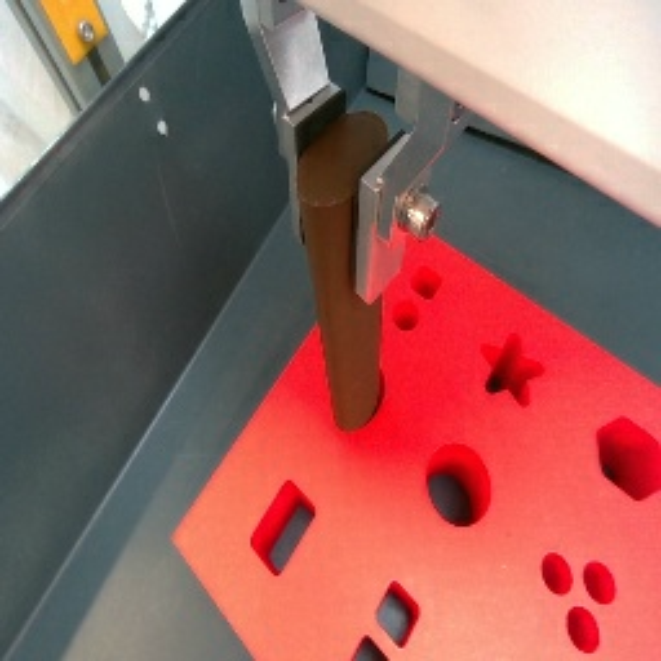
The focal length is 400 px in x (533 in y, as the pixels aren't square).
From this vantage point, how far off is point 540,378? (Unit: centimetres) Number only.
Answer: 24.5
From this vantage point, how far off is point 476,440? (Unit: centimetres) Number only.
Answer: 23.5
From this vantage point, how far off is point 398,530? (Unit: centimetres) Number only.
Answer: 22.1
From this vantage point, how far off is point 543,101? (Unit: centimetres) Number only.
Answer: 6.5
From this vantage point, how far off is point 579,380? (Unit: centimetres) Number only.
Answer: 24.2
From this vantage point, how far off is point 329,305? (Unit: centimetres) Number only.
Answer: 14.9
